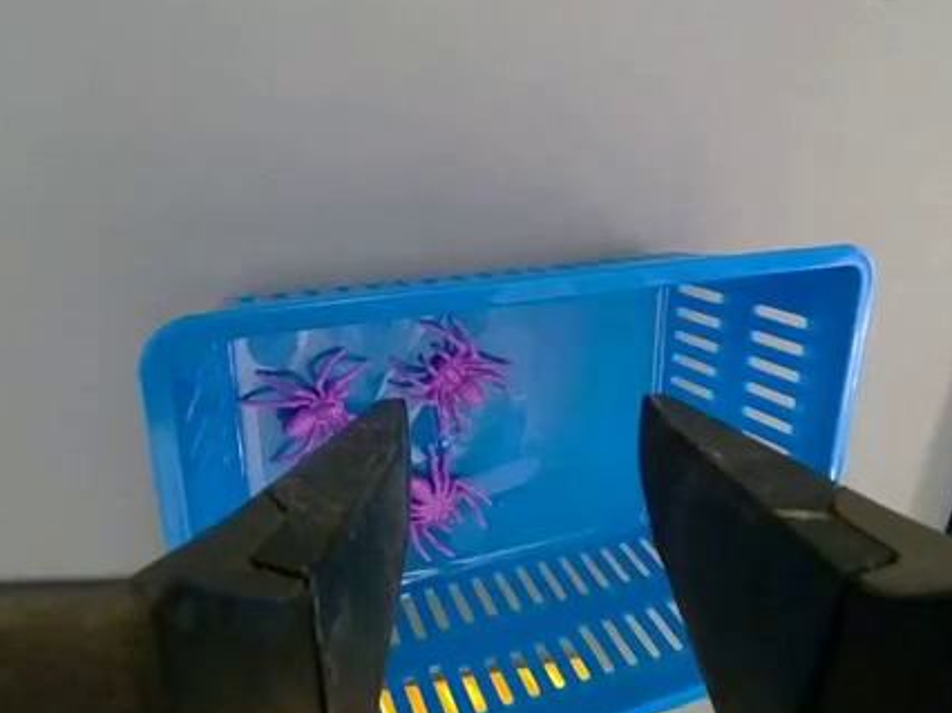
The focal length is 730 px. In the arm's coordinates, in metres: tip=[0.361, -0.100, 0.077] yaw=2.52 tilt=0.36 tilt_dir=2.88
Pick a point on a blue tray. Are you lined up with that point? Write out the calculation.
Blue tray: at (769, 300)
Going straight down, the gripper lands at: (387, 321)
Gap right in the picture ≈ 0.091 m
Gap up in the picture ≈ 0.006 m
Picture right, in the arm's axes = (cos(yaw), sin(yaw)) = (cos(2.52), sin(2.52)) = (-0.813, 0.582)
Picture up, in the arm's axes = (-sin(yaw), cos(yaw)) = (-0.582, -0.813)
Move = gap right × picture right + gap up × picture up = 0.091 × (-0.813, 0.582) + 0.006 × (-0.582, -0.813) = (-0.077, 0.048) m
Goal = tip + move = (0.361, -0.100) + (-0.077, 0.048) = (0.284, -0.052) m
Distance to move = √((-0.077)² + 0.048²) = 0.091 m
Lined up (within 0.02 m)? 0.091 ≥ 0.02, so no
